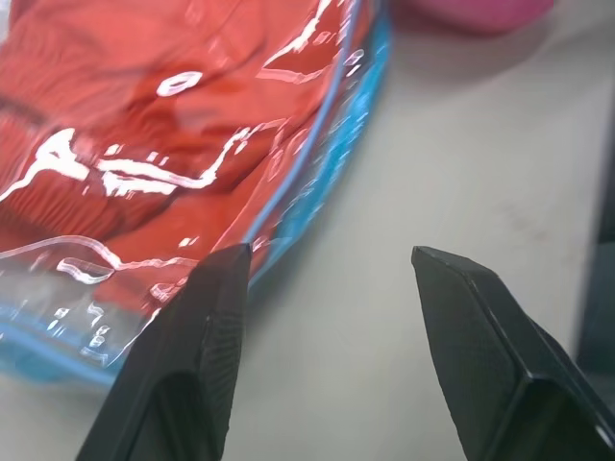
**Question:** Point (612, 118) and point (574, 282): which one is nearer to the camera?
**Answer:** point (574, 282)

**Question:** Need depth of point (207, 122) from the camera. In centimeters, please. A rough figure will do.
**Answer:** 16 centimeters

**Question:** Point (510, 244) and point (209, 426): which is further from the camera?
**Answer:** point (510, 244)

